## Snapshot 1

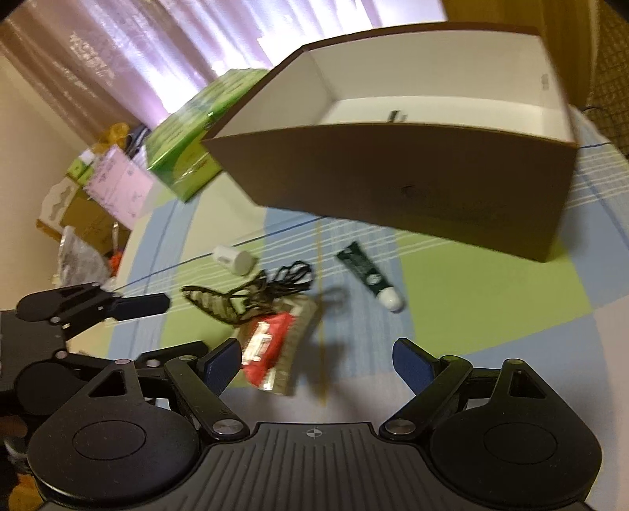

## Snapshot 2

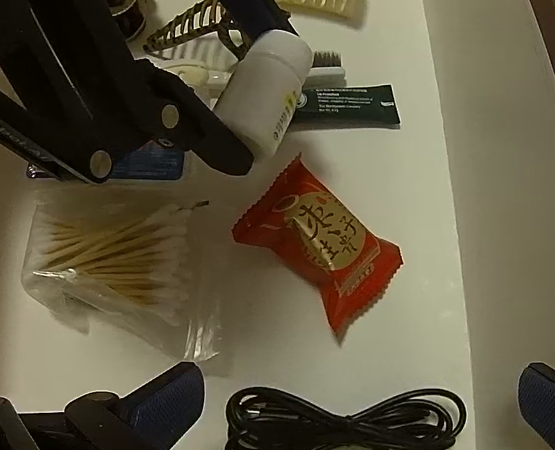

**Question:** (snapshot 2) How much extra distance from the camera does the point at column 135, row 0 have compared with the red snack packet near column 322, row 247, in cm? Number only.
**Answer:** 4.0

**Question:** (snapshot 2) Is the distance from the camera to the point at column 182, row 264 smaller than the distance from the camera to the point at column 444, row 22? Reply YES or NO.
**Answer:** YES

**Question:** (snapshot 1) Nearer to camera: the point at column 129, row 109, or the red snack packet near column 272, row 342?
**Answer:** red snack packet near column 272, row 342

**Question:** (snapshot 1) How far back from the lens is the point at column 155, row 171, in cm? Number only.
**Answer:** 40.6

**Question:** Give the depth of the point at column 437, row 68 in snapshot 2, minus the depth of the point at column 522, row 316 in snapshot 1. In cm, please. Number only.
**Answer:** 8.4

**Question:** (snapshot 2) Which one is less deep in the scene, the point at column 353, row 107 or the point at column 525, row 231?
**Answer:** point at column 525, row 231

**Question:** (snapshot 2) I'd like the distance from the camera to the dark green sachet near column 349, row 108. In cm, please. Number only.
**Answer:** 24.5

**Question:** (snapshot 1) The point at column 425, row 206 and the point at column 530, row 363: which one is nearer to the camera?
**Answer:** point at column 530, row 363

